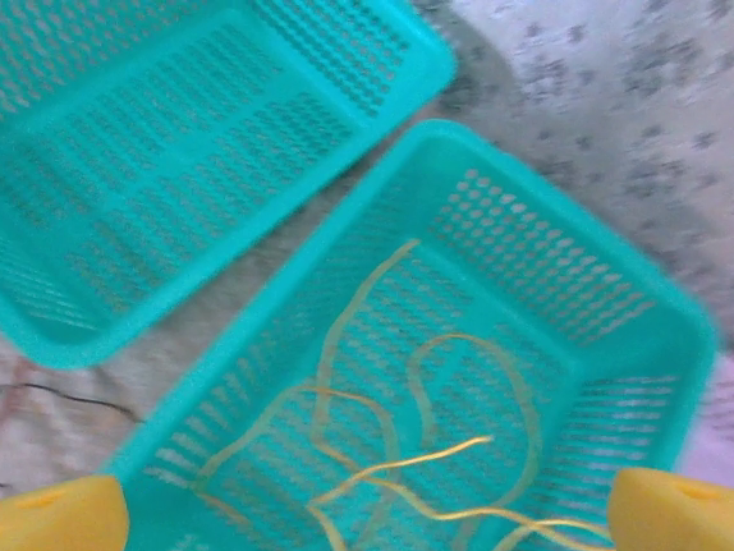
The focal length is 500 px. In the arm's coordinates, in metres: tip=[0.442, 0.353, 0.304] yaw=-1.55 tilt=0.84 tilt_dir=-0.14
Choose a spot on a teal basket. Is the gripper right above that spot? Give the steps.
Teal basket: at (137, 137)
Spot straight below the gripper: (296, 506)
Gap right in the picture ~ -0.141 m
Gap up in the picture ~ 0.283 m
Picture right, in the arm's axes = (cos(yaw), sin(yaw)) = (cos(-1.55), sin(-1.55)) = (0.021, -1.000)
Picture up, in the arm's axes = (-sin(yaw), cos(yaw)) = (1.000, 0.021)
Move = gap right * picture right + gap up * picture up = -0.141 * (0.021, -1.000) + 0.283 * (1.000, 0.021) = (0.280, 0.147) m
New position = tip + move = (0.442, 0.353) + (0.280, 0.147) = (0.722, 0.500) m
Length of the move = sqrt(0.280**2 + 0.147**2) = 0.316 m
Lined up (within 0.02 m)? 0.316 >= 0.02, so no
